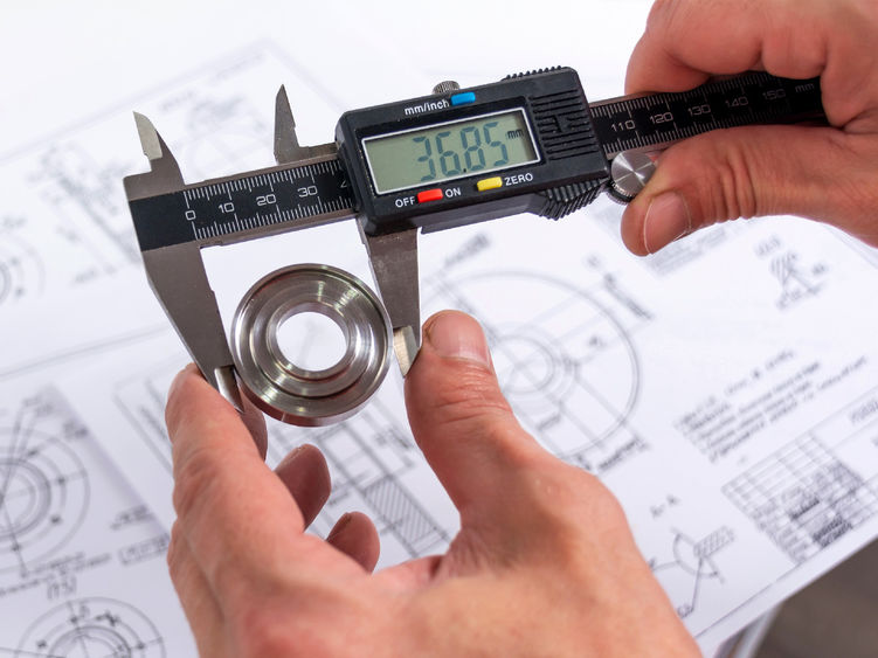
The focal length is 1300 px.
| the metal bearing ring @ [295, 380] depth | 30.8 centimetres |
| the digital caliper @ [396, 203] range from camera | 31.2 centimetres |
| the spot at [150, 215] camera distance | 31.0 centimetres |
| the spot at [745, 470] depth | 37.8 centimetres |
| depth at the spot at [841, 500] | 37.8 centimetres |
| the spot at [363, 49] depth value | 45.2 centimetres |
